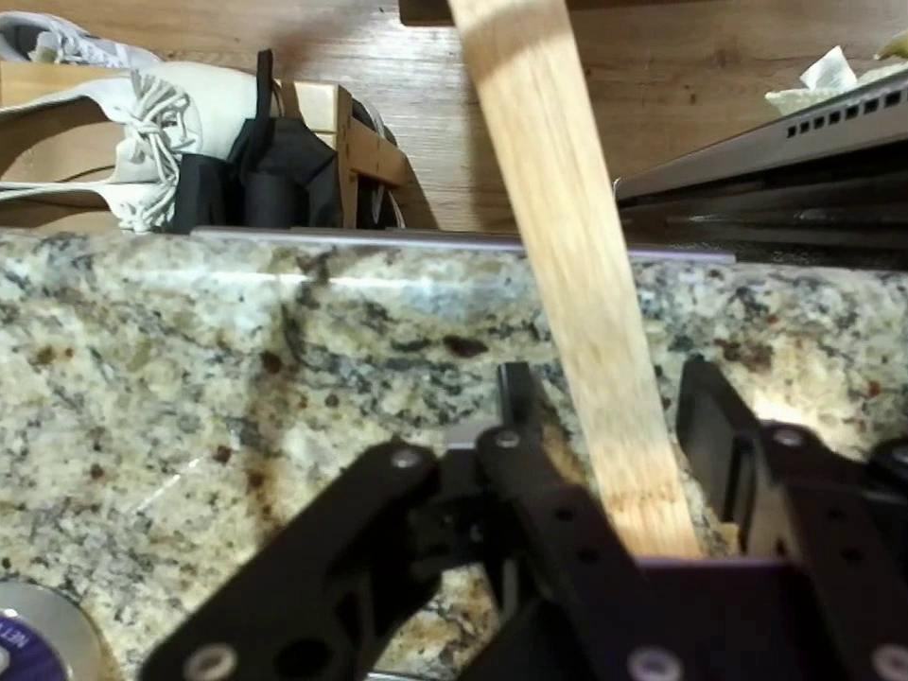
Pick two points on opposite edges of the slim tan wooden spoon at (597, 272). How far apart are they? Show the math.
Real size ≈ 2.1 cm
Edges: (537, 289), (630, 264)
Size in the image = √((630 − 537)² + (289 − 264)²) = 96 px
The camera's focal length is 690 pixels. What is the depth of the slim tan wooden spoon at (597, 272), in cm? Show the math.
Depth = focal length × real size ÷ size in the image = 690 × 2.1 ÷ 96 = 15.1 cm
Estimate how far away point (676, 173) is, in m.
0.485
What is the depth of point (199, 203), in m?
0.514
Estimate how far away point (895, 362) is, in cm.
16.9
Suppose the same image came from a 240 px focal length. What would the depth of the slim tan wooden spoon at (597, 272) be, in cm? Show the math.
Depth = focal length × real size ÷ size in the image = 240 × 2.1 ÷ 96 = 5.2 cm
